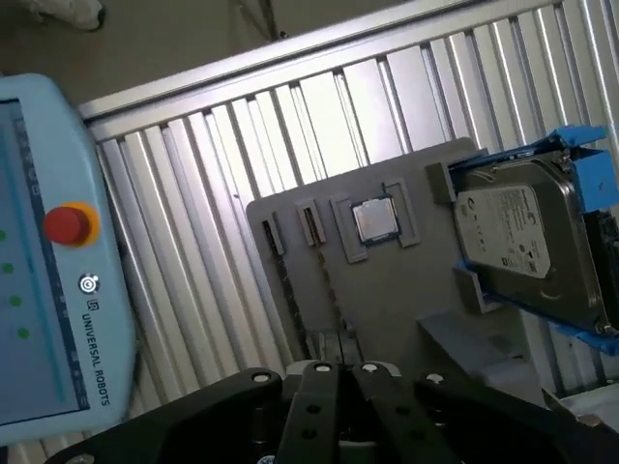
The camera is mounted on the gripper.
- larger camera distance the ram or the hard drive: ram
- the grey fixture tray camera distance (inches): 13
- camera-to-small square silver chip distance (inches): 13
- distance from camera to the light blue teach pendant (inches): 12
